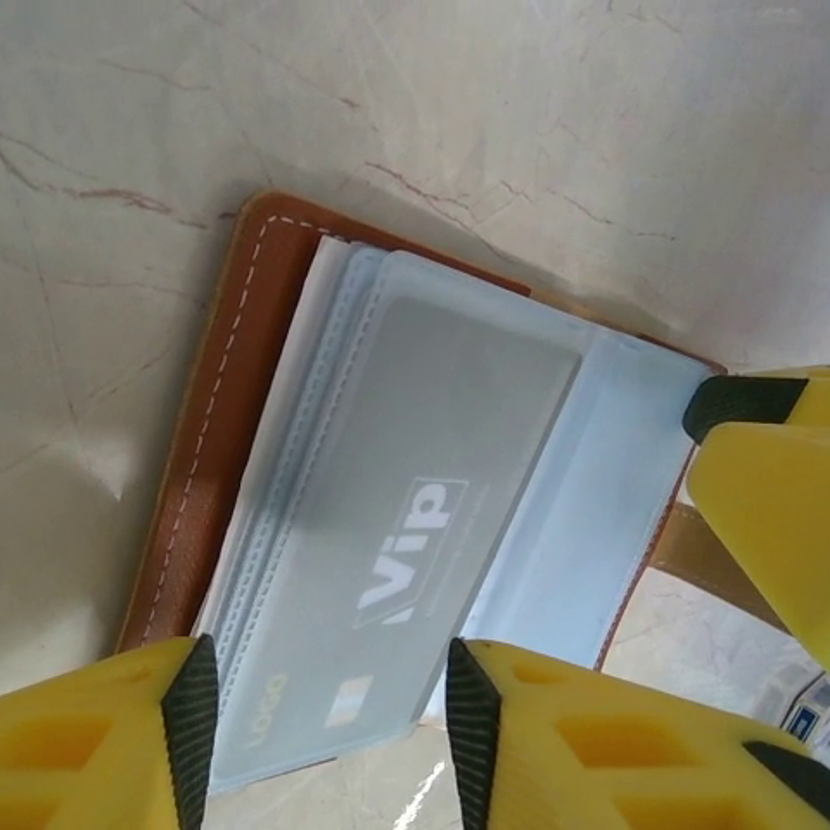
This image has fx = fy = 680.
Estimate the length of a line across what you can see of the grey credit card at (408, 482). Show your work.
Actual size ≈ 9.4 cm
Opposite edges: (285, 770), (492, 287)
Apparent size = √((492 - 285)² + (770 - 287)²) = 525 px
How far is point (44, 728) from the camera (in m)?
0.07
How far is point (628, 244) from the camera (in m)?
0.14
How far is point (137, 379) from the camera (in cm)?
8.9
